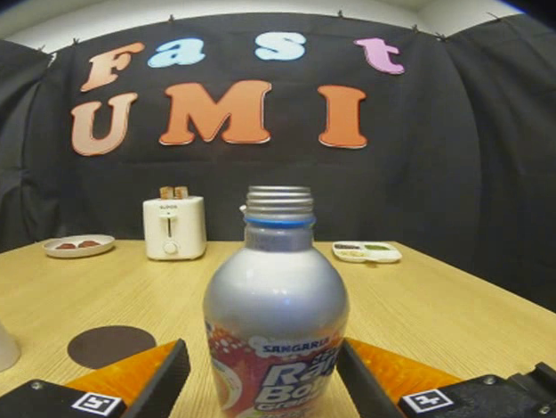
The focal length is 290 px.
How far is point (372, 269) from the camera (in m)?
0.578
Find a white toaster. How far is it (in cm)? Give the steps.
Pixel: (174, 226)
Edge pixels: (144, 230), (205, 226)
Apparent size = √((205 − 144)² + (230 − 226)²) = 61 px
Physical size ≈ 15.6 cm
Distance = focal length × physical size / apparent size = 290 × 15.6 / 61 = 74.2 cm
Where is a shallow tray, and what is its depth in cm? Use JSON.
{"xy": [366, 251], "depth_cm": 67.4}
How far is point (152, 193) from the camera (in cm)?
92.1
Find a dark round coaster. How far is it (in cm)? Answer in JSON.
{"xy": [110, 345], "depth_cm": 27.8}
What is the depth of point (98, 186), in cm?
93.2
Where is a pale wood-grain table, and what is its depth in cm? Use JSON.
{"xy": [442, 305], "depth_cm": 36.5}
